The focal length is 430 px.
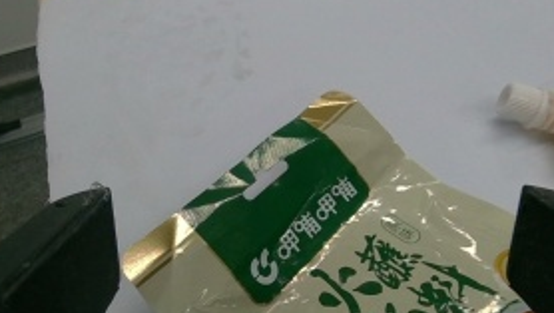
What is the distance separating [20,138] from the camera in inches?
47.58

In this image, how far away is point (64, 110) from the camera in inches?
10.19

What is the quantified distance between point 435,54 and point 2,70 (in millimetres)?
1435

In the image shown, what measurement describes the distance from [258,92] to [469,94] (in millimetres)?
119

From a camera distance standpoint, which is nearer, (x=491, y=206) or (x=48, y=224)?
(x=48, y=224)

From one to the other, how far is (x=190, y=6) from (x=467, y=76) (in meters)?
0.205

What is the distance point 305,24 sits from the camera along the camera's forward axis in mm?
306

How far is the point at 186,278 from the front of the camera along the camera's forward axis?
0.151m

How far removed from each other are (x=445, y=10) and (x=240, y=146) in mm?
182

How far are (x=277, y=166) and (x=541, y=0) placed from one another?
0.805ft

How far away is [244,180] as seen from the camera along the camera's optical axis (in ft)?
0.569

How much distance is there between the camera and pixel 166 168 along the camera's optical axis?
0.220 m

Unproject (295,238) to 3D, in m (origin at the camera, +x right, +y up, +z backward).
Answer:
(0.008, -0.033, -0.176)

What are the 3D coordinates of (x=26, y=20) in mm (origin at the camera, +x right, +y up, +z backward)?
(-742, 401, -1277)

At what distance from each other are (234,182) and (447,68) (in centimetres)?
16.1

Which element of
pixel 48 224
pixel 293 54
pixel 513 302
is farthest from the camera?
pixel 293 54

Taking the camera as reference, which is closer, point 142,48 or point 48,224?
point 48,224

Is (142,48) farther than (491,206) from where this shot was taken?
Yes

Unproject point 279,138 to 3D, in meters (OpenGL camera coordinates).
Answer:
(0.001, 0.007, -0.186)

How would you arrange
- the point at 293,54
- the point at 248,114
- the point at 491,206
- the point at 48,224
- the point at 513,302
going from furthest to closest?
the point at 293,54, the point at 248,114, the point at 491,206, the point at 513,302, the point at 48,224

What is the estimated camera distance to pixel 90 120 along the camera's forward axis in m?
0.251

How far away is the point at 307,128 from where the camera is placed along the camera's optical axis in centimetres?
19.2

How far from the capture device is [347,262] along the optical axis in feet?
0.579
